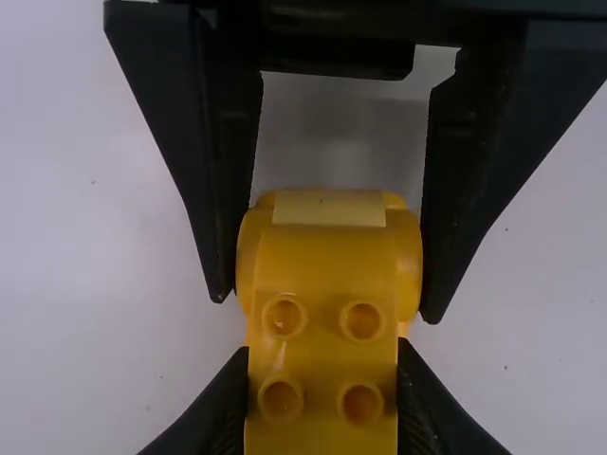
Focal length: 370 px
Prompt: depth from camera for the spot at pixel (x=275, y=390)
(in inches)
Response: 3.0

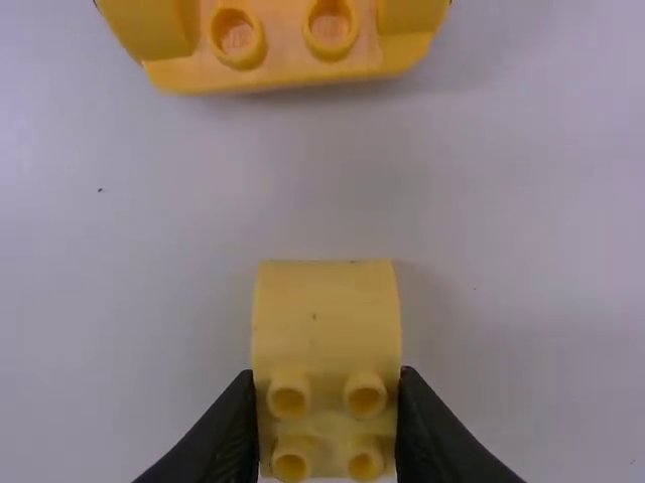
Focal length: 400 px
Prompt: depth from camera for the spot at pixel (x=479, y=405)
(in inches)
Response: 4.2

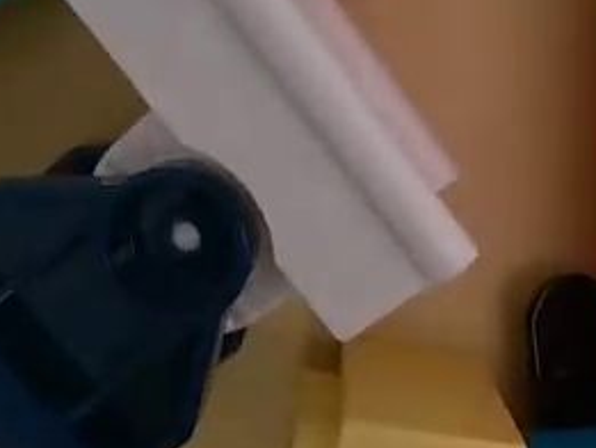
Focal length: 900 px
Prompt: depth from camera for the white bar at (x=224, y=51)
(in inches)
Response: 3.2

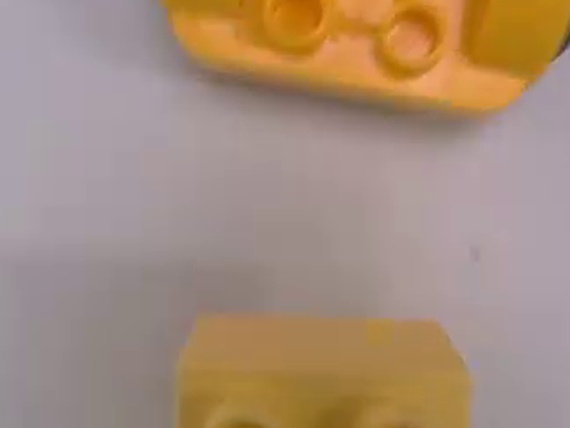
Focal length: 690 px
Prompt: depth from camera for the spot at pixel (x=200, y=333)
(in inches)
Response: 3.3

